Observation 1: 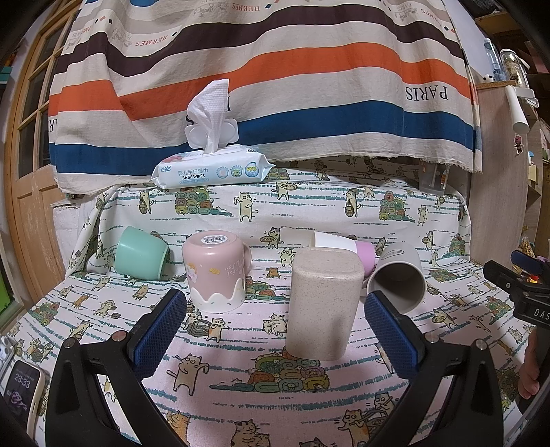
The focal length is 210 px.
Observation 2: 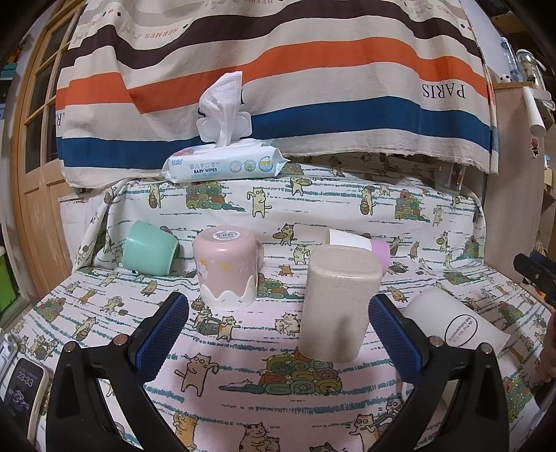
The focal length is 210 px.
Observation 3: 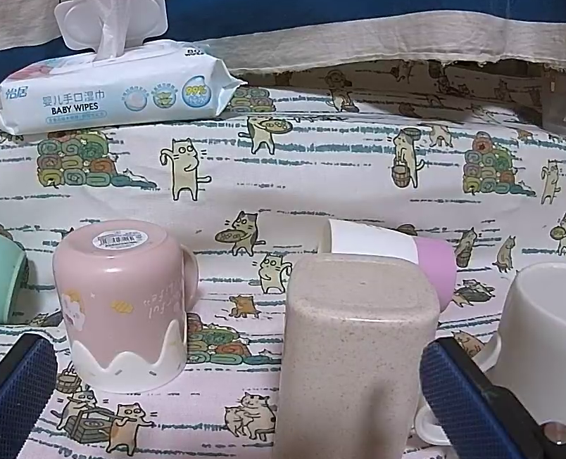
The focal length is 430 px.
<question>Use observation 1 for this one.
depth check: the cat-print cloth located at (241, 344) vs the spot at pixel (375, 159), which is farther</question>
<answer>The spot at pixel (375, 159).</answer>
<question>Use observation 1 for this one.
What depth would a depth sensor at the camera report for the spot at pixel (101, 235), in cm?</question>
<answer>32.4cm.</answer>
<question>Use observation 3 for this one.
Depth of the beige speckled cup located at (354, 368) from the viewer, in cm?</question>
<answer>16.6cm.</answer>
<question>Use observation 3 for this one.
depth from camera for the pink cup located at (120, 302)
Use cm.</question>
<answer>23.0cm.</answer>
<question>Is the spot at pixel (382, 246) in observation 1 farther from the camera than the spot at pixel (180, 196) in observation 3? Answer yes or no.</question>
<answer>Yes.</answer>
